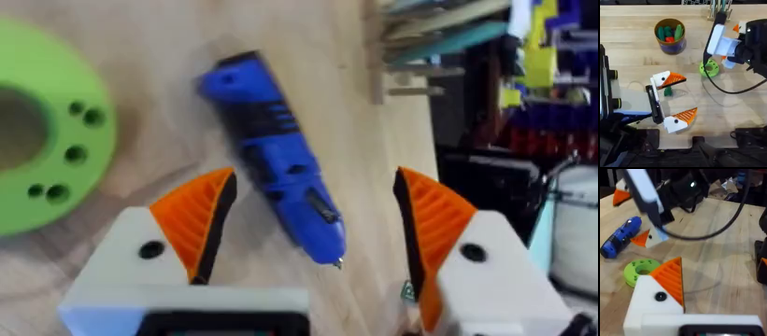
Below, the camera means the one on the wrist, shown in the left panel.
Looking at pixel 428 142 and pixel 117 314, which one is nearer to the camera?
pixel 117 314

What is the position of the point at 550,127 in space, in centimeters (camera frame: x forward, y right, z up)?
(266.2, 193.0, 28.0)

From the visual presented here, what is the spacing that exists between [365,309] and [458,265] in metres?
0.334

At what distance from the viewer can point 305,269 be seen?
341 millimetres

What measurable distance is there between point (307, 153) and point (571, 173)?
2223 mm

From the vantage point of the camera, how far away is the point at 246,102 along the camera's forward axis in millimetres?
216

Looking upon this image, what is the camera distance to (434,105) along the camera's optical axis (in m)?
2.712

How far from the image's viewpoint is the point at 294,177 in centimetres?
25.1

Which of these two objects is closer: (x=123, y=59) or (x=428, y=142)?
(x=123, y=59)

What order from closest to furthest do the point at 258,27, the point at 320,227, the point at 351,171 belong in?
the point at 258,27 < the point at 320,227 < the point at 351,171

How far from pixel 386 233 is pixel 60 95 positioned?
0.397m

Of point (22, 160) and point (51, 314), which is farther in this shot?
point (51, 314)

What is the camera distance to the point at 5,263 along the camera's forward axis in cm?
16.5

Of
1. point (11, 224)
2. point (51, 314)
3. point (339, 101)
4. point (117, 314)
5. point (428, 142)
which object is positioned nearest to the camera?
point (117, 314)

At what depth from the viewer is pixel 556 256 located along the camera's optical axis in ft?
6.547

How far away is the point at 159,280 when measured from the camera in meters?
0.133

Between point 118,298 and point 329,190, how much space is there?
249 millimetres

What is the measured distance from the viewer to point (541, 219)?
1.584m

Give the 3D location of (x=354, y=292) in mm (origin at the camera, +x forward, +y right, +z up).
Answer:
(417, 63, -157)

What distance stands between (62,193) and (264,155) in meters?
0.116

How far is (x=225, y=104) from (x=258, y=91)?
23 millimetres

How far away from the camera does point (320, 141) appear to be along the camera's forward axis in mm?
329

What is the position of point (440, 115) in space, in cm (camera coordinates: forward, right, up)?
(282.0, 113.2, 39.7)
